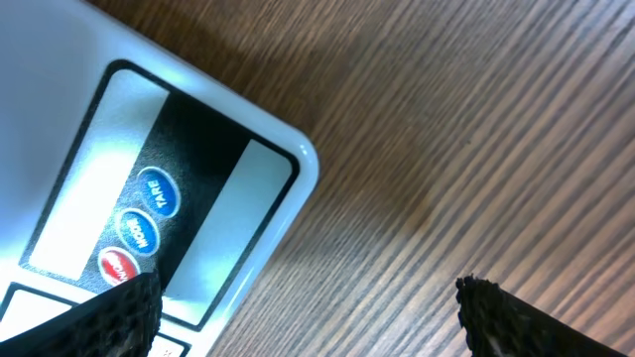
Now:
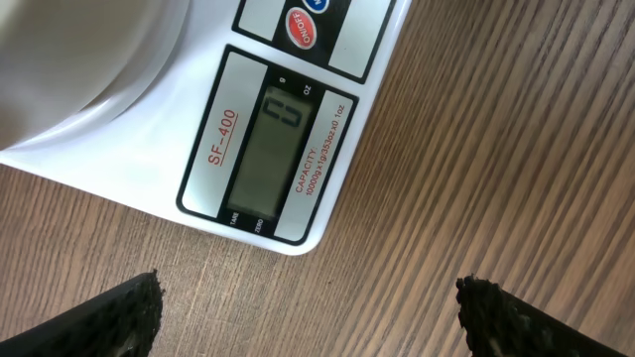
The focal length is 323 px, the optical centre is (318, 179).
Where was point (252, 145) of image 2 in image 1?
out of view
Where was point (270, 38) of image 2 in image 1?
[75, 278]
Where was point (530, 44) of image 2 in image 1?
[429, 286]
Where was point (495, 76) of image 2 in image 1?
[381, 313]
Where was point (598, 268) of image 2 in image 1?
out of view
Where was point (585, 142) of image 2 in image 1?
out of view
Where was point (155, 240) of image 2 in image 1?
out of view
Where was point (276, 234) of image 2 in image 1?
out of view
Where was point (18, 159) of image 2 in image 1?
out of view
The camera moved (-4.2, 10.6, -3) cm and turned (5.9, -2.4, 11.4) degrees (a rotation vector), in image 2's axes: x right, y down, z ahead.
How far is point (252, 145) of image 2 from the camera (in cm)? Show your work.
Same point in image 1: out of view, so can't triangulate
Depth by eye ≈ 12.9 cm
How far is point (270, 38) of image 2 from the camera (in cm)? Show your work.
Same point in image 1: (75, 278)
Lens distortion: small
With the camera's turn undone = (75, 278) rotated by (-5.9, 2.4, -11.4) degrees = (113, 358)
Disparity in y = 358 − 38 = 320 px
Pixels from centre = 358 − 179 = 179 px
Depth = (focal length × move down − pixels from centre × move ahead) ÷ disparity = (323 × 10.6 − 179 × (-3)) ÷ 320 = (3423.8 − (-537)) ÷ 320 = 3960.8 ÷ 320 = 12.4 cm
